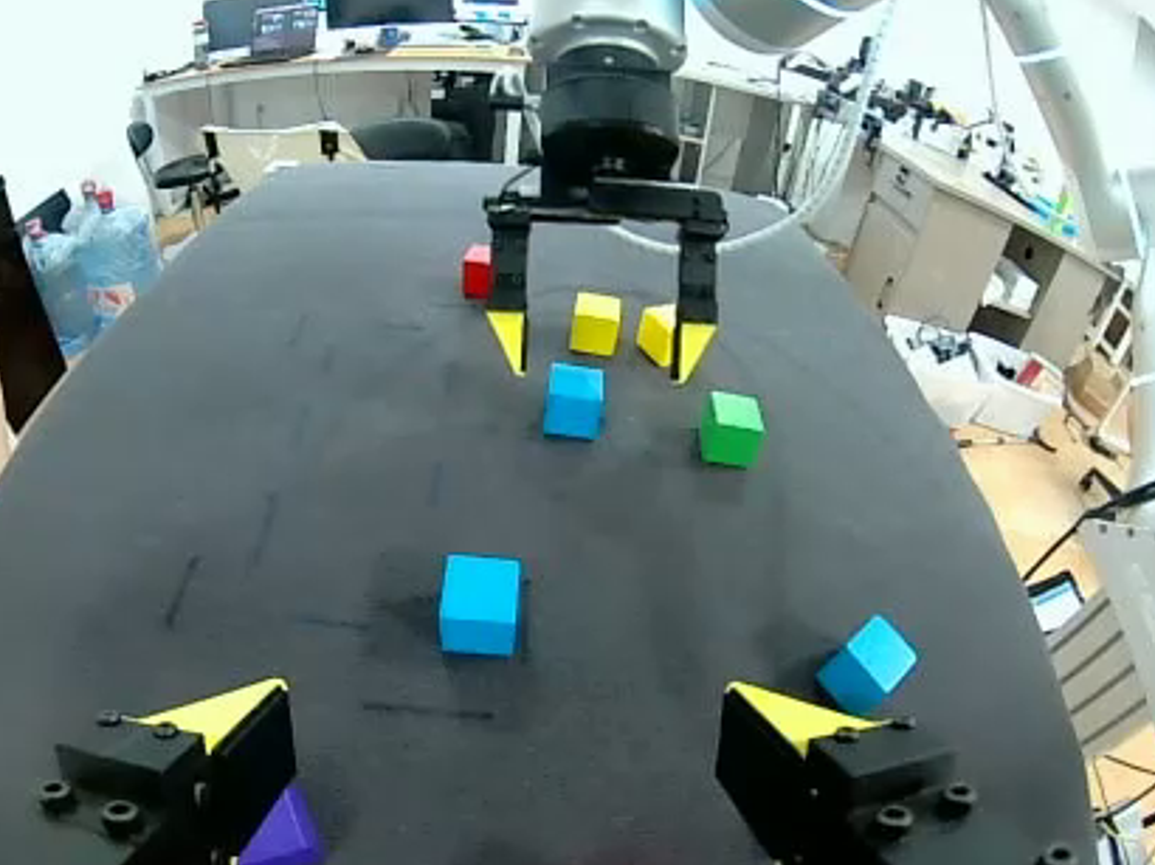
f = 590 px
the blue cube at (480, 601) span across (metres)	0.03
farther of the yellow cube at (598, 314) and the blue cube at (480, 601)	yellow cube
